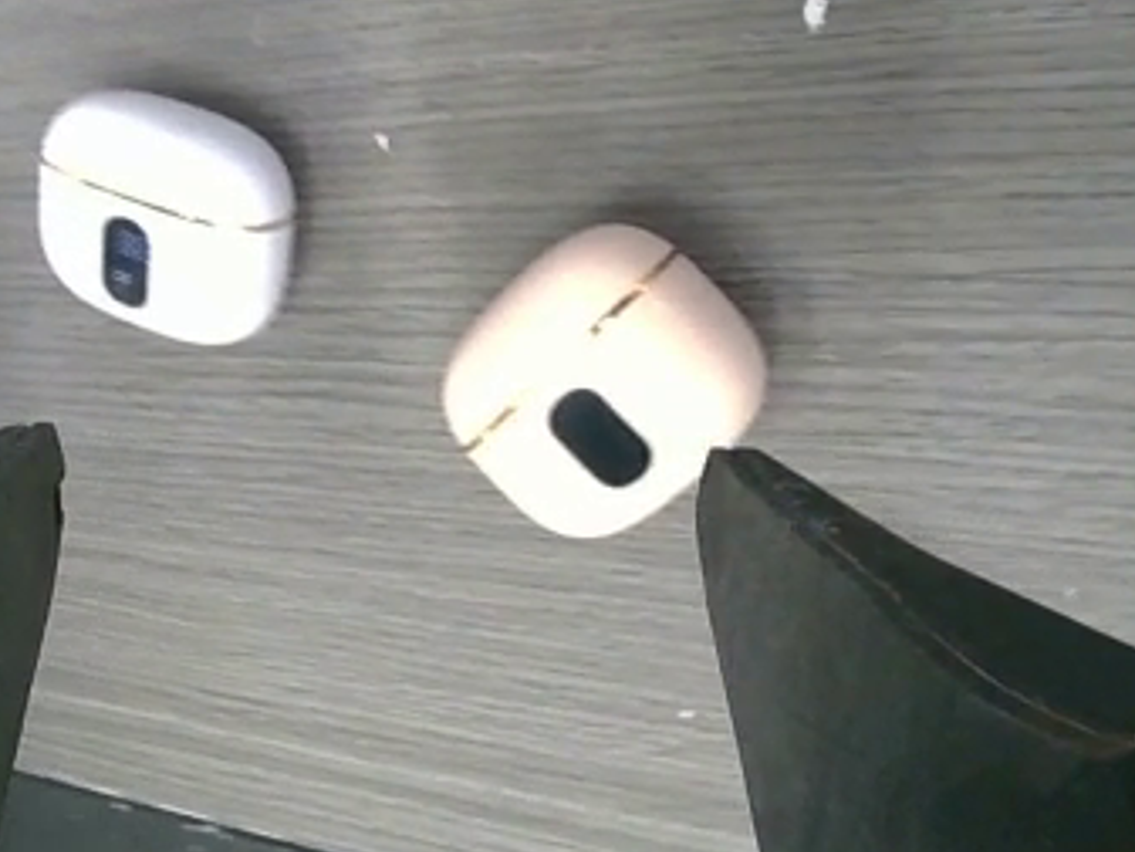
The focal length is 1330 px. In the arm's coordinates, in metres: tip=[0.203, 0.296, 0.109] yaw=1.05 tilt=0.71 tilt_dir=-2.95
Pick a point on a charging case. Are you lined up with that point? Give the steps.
Charging case: pixel (167, 201)
Where the gripper would land if lowered vertically: (605, 304)
Offset right in the picture ≈ -0.083 m
Offset up in the picture ≈ 0.006 m
Picture right, in the arm's axes = (cos(yaw), sin(yaw)) = (cos(1.05), sin(1.05)) = (0.498, 0.867)
Picture up, in the arm's axes = (-sin(yaw), cos(yaw)) = (-0.867, 0.498)
Move = offset right · picture right + offset up · picture up = -0.083 · (0.498, 0.867) + 0.006 · (-0.867, 0.498) = (-0.047, -0.069) m
Target = tip + move = (0.203, 0.296) + (-0.047, -0.069) = (0.156, 0.227) m
Length of the move = √((-0.047)² + (-0.069)²) = 0.083 m
Lined up (within 0.02 m)? 0.083 ≥ 0.02, so no
